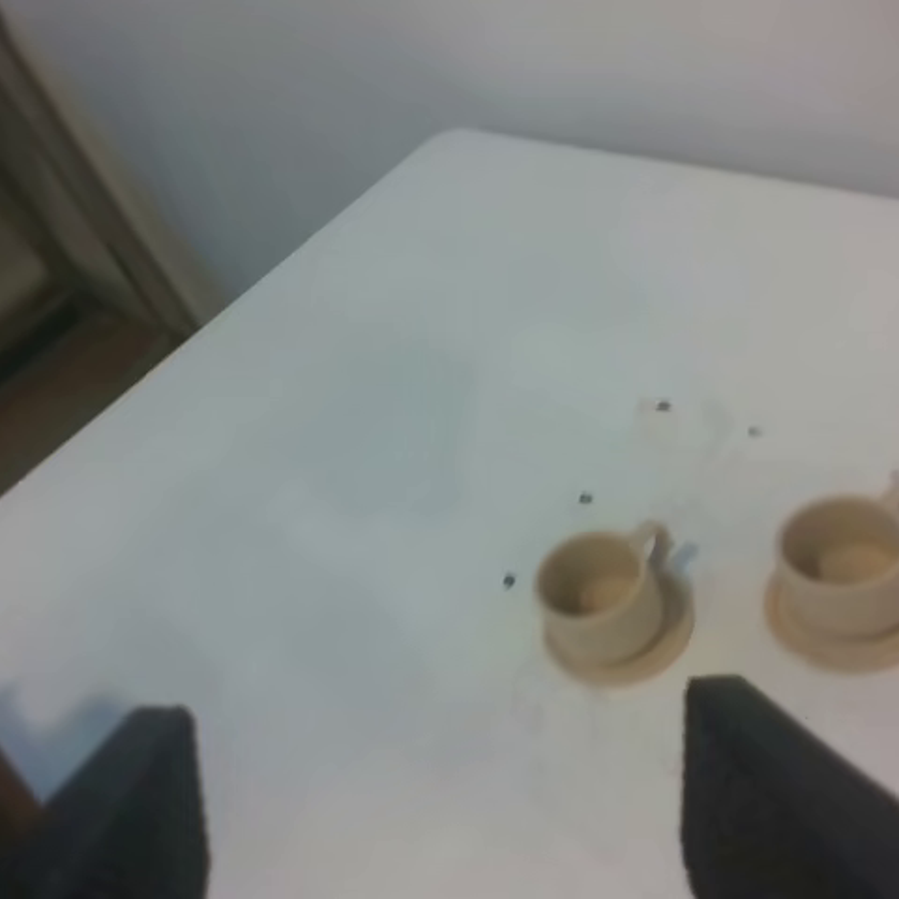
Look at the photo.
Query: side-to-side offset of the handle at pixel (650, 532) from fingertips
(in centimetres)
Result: right: 13.5
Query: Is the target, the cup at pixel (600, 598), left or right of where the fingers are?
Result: right
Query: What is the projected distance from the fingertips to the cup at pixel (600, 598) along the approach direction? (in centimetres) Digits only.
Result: 38.1
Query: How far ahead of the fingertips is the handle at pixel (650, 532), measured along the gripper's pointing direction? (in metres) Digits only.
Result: 0.388
